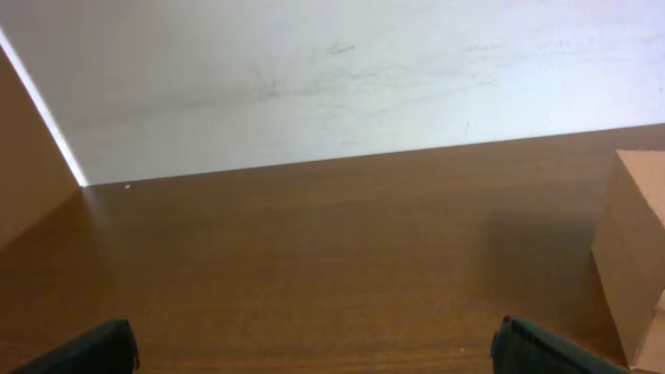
[request] By how much, and which way, is the box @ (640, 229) off to the side of the gripper in cm? Leave out the unit. Positive means right.
[reply] +21.5
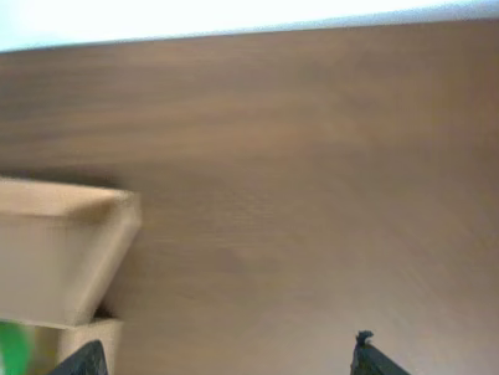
[request] By how much, and which way, is the box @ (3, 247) off to the side of the gripper in cm? Leave out the unit. Positive means right.
[reply] -23.0
